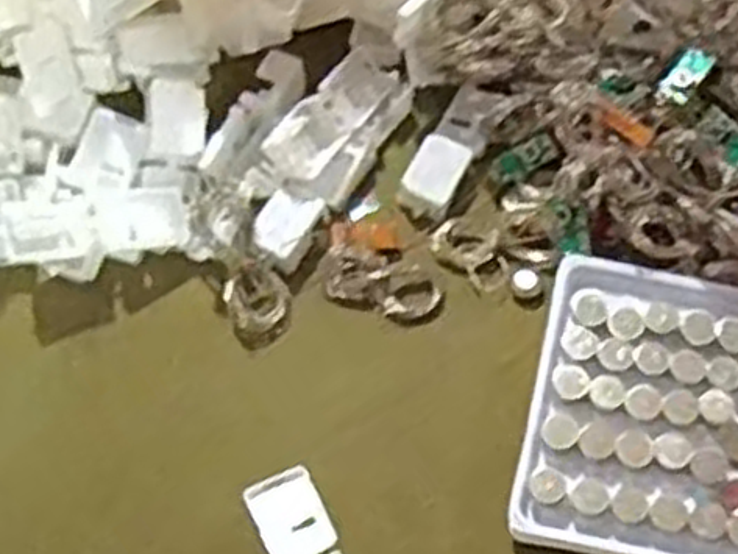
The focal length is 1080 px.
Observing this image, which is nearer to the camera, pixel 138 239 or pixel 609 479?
pixel 609 479

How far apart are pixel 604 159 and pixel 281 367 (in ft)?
0.40

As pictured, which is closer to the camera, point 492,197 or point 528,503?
point 528,503

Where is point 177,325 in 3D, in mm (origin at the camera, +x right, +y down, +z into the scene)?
(-62, 16, 363)

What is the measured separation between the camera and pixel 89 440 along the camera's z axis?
1.141 ft

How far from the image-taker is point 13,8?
1.188ft

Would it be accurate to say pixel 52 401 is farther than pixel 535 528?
Yes

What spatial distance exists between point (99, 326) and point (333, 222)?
3.26 inches

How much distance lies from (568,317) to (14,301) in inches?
7.13

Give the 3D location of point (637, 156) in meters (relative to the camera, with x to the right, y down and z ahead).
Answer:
(0.086, -0.039, 0.343)

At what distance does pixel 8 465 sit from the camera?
0.35 meters

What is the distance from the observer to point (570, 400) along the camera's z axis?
325mm

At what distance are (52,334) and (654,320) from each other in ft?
0.64

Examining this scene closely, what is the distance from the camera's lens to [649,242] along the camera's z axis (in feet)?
1.13

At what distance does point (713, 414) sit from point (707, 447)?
0.01 meters

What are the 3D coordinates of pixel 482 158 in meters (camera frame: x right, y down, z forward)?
(0.040, -0.042, 0.380)

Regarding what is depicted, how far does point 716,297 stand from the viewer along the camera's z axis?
342mm

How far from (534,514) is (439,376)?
0.186 ft

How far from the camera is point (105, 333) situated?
1.193 ft

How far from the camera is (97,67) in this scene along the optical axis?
383mm

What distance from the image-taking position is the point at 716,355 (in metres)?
0.33
